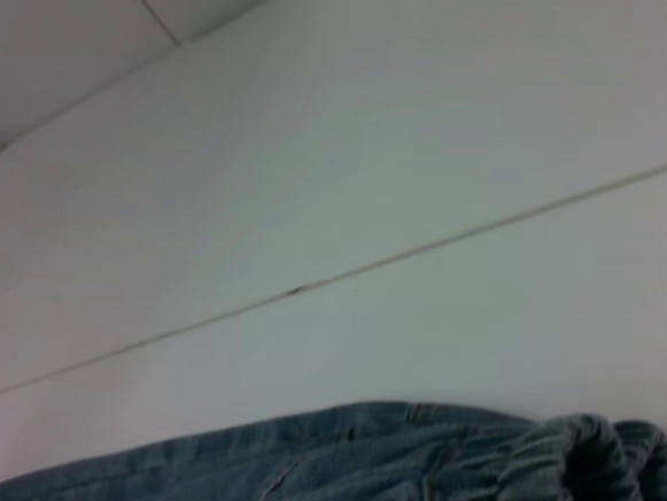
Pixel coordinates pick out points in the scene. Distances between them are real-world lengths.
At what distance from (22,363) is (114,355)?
0.125m

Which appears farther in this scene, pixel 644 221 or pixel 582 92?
pixel 582 92

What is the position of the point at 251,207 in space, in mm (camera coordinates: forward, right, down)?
(532, -62, -33)

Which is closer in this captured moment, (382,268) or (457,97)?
(382,268)

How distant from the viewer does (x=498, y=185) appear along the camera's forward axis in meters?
0.383

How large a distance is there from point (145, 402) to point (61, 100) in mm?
709

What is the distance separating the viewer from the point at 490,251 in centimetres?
35.2

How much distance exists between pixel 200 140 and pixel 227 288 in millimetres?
260

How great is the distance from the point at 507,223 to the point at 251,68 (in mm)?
458

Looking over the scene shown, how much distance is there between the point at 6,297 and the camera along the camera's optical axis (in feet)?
2.274

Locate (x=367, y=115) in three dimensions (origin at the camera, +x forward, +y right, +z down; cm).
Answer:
(52.5, 2.6, -10.2)

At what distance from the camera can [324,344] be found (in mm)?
377

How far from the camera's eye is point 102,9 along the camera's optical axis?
2.933 feet

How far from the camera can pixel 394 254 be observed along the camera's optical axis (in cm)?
39.4

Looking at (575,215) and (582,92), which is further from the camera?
(582,92)

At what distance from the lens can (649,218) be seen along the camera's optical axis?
0.310m

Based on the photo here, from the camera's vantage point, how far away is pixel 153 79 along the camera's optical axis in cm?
93.0

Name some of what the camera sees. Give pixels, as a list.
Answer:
- gathered waist (569, 468)
